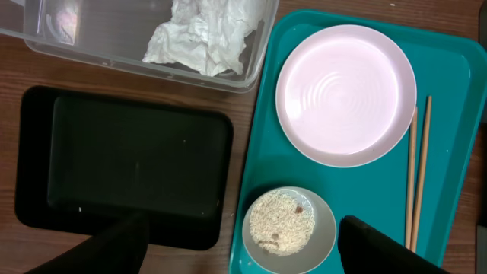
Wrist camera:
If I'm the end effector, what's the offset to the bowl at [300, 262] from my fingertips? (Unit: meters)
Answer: 0.076 m to the right, 0.226 m down and 0.154 m forward to get there.
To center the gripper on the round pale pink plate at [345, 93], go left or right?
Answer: Right, that's it.
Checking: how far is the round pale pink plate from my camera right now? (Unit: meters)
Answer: The round pale pink plate sits about 0.338 m away.
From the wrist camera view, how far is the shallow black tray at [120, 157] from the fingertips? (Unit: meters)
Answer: Around 0.309 m, I'd say.
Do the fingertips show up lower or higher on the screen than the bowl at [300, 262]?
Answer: The fingertips are higher in the shot.
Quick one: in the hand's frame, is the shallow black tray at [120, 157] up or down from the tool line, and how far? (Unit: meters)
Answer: The TCP, moving up or down in the gripper frame to center on the shallow black tray at [120, 157], needs to go 0.107 m down.
